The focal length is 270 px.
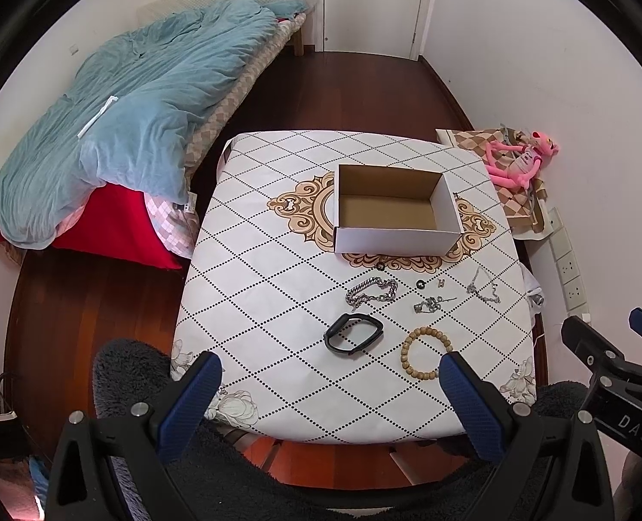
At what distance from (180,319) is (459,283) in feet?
1.40

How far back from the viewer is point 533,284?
0.64 meters

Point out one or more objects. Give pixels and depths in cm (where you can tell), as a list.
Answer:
- patterned table (258, 311): 35.3 cm
- silver chain bracelet (372, 290)
- small tangled chain (430, 304)
- thin necklace (483, 287)
- wooden bead bracelet (403, 354)
- black band (353, 333)

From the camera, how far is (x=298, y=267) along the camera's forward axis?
38.3 centimetres

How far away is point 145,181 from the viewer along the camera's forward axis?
0.41 m

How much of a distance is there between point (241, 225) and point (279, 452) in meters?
0.63

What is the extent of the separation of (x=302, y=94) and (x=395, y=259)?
58.41 inches

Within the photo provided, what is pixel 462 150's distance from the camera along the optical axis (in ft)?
1.70

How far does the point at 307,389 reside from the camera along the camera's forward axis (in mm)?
306

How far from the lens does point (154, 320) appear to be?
81.3cm

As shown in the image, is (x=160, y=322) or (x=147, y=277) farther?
(x=147, y=277)

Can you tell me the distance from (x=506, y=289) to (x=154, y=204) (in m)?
0.70

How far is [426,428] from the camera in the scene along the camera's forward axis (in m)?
0.28

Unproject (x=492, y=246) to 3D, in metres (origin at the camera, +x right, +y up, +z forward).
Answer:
(0.307, 0.030, 0.401)

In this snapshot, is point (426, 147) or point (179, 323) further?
point (426, 147)

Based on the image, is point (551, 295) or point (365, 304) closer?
point (365, 304)

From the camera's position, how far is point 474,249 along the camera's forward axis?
397 millimetres

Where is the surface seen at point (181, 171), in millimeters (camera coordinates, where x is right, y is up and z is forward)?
(-275, 181, 450)
